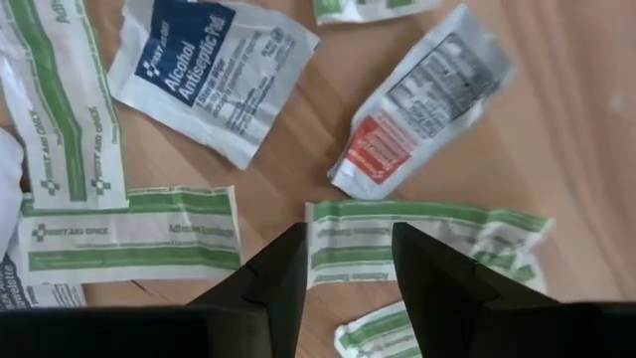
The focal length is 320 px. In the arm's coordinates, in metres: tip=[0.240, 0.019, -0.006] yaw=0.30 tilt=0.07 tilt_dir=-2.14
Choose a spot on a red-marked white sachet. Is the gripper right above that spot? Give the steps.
Red-marked white sachet: at (422, 99)
Spot straight below the gripper: (354, 221)
Offset right in the picture ≈ 0.020 m
Offset up in the picture ≈ 0.043 m
Picture right, in the arm's axes = (cos(yaw), sin(yaw)) = (cos(0.30), sin(0.30)) = (0.955, 0.296)
Picture up, in the arm's axes = (-sin(yaw), cos(yaw)) = (-0.296, 0.955)
Move = offset right × picture right + offset up × picture up = 0.020 × (0.955, 0.296) + 0.043 × (-0.296, 0.955) = (0.006, 0.047) m
New position = tip + move = (0.240, 0.019) + (0.006, 0.047) = (0.246, 0.066) m
Length of the move = √(0.006² + 0.047²) = 0.047 m
Lined up (within 0.02 m)? 0.047 ≥ 0.02, so no
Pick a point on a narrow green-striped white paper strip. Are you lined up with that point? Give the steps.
Narrow green-striped white paper strip: at (447, 230)
Spot straight below the gripper: (354, 221)
Offset right in the picture ≈ 0.035 m
Offset up in the picture ≈ -0.005 m
Picture right, in the arm's axes = (cos(yaw), sin(yaw)) = (cos(0.30), sin(0.30)) = (0.955, 0.296)
Picture up, in the arm's axes = (-sin(yaw), cos(yaw)) = (-0.296, 0.955)
Move = offset right × picture right + offset up × picture up = 0.035 × (0.955, 0.296) + (-0.005) × (-0.296, 0.955) = (0.035, 0.006) m
New position = tip + move = (0.240, 0.019) + (0.035, 0.006) = (0.275, 0.025) m
Length of the move = √(0.035² + 0.006²) = 0.036 m
Lined up (within 0.02 m)? 0.036 ≥ 0.02, so no
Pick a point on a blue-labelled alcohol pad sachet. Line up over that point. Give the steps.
Blue-labelled alcohol pad sachet: at (208, 69)
Spot straight below the gripper: (354, 221)
Offset right in the picture ≈ -0.045 m
Offset up in the picture ≈ 0.053 m
Picture right, in the arm's axes = (cos(yaw), sin(yaw)) = (cos(0.30), sin(0.30)) = (0.955, 0.296)
Picture up, in the arm's axes = (-sin(yaw), cos(yaw)) = (-0.296, 0.955)
Move = offset right × picture right + offset up × picture up = -0.045 × (0.955, 0.296) + 0.053 × (-0.296, 0.955) = (-0.059, 0.037) m
New position = tip + move = (0.240, 0.019) + (-0.059, 0.037) = (0.181, 0.056) m
Length of the move = √((-0.059)² + 0.037²) = 0.070 m
Lined up before the move (within 0.02 m)? 0.070 ≥ 0.02, so no
